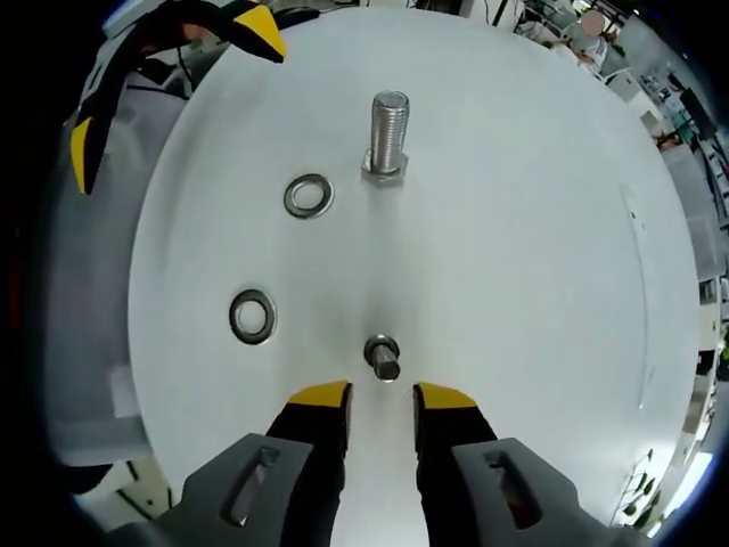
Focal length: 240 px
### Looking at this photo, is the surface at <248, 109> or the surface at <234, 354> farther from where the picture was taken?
The surface at <248, 109>.

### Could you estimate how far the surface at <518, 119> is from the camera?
17.6 centimeters.

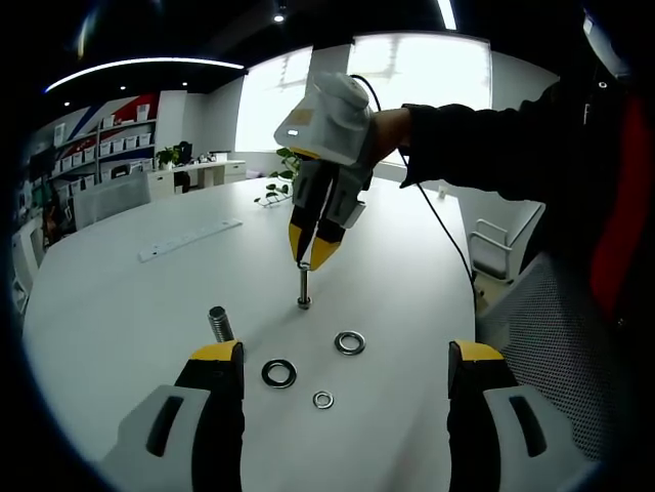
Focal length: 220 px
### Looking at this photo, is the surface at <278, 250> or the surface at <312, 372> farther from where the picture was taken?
The surface at <278, 250>.

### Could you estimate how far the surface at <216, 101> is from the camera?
347.1 centimeters.

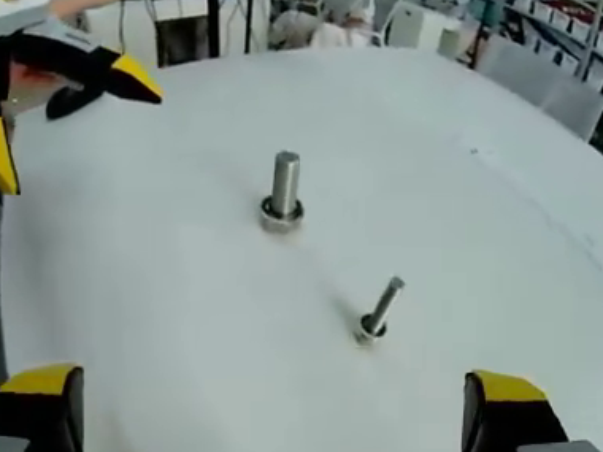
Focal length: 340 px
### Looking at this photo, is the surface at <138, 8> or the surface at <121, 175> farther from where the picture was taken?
The surface at <138, 8>.

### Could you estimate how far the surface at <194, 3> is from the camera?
129.8 centimeters.

